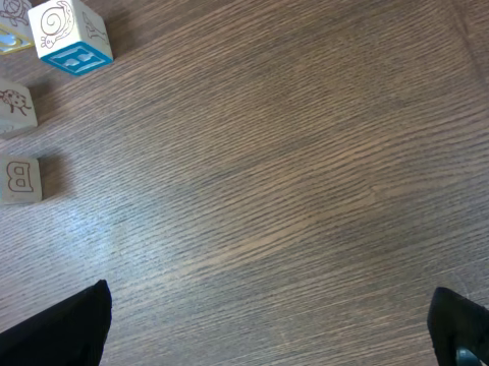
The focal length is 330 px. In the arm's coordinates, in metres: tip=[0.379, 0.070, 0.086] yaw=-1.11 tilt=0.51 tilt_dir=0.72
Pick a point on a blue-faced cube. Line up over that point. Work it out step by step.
Blue-faced cube: at (70, 34)
Where the gripper would land: (294, 251)
Gap right in the picture ≈ -0.126 m
Gap up in the picture ≈ 0.125 m
Picture right, in the arm's axes = (cos(yaw), sin(yaw)) = (cos(-1.11), sin(-1.11)) = (0.445, -0.896)
Picture up, in the arm's axes = (-sin(yaw), cos(yaw)) = (0.896, 0.445)
Move = gap right · picture right + gap up · picture up = -0.126 · (0.445, -0.896) + 0.125 · (0.896, 0.445) = (0.056, 0.169) m
New position = tip + move = (0.379, 0.070) + (0.056, 0.169) = (0.435, 0.239) m
Distance to move = √(0.056² + 0.169²) = 0.178 m
Lined up before the move (within 0.02 m)? 0.178 ≥ 0.02, so no
